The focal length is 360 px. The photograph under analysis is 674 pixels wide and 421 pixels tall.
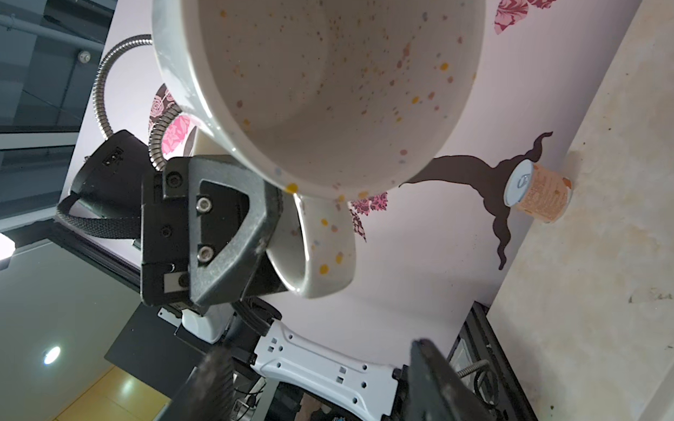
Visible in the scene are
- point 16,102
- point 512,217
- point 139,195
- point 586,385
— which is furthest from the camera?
point 16,102

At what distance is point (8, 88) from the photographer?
6.210 feet

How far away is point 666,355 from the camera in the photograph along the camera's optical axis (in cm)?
33.6

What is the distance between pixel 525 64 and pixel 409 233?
0.365 meters

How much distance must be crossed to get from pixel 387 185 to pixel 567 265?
19.40 inches

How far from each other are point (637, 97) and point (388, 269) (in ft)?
1.574

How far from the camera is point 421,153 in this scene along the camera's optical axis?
0.112 metres

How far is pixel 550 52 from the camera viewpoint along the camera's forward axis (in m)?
0.638

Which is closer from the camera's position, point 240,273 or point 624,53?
point 240,273

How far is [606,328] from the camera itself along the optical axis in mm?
406

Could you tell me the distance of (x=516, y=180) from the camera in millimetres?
593

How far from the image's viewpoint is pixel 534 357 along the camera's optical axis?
507 millimetres

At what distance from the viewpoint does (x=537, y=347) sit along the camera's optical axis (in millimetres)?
508

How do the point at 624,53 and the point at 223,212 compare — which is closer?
the point at 223,212

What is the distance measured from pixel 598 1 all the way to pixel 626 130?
0.932 feet

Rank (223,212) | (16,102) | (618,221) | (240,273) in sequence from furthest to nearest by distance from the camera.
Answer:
(16,102), (618,221), (223,212), (240,273)

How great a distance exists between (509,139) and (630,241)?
0.312 m

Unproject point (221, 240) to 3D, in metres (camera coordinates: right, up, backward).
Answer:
(-0.055, -0.012, -0.173)

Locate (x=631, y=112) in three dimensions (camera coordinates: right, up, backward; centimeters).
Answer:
(38.3, 12.3, -48.1)

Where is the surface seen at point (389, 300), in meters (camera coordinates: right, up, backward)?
(0.103, -0.165, -0.784)

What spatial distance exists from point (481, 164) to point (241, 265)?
2.105ft

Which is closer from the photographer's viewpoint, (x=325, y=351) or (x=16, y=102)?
(x=325, y=351)

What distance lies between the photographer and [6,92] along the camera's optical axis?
6.202ft
